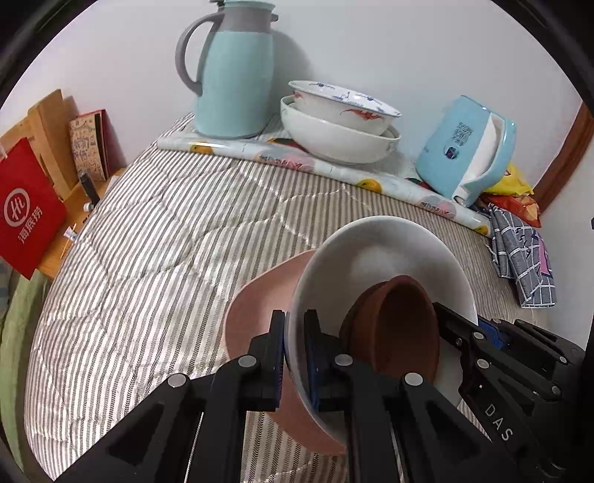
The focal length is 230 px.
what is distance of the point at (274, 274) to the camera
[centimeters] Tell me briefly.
The point at (274, 274) is at a depth of 16.2 cm.
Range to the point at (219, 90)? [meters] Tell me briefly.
In this image, the depth of the point at (219, 90) is roughly 0.253 m.
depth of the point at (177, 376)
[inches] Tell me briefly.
In camera coordinates, the point at (177, 376) has a depth of 2.6 in.
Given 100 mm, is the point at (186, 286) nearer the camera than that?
Nope.
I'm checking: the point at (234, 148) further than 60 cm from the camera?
Nope.
